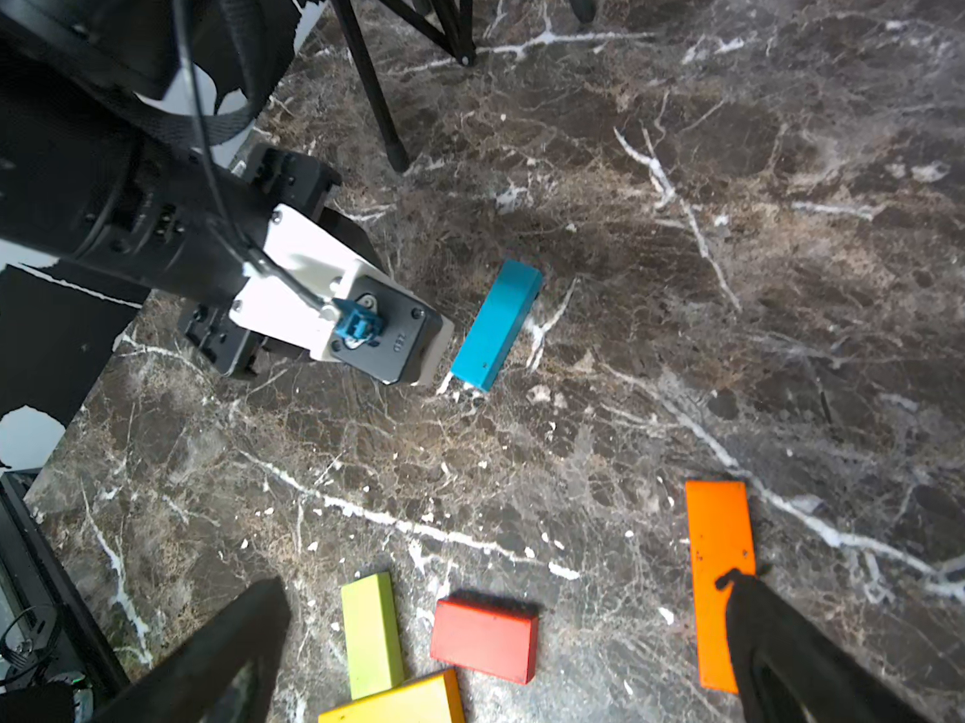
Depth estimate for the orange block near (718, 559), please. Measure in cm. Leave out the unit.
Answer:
21.9
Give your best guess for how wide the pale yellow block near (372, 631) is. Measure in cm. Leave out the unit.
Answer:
3.5
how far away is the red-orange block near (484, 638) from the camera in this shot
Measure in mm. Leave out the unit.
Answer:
247
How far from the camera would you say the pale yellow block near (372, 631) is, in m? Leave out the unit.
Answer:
0.272
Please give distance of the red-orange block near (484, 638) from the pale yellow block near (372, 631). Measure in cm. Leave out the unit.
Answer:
7.6
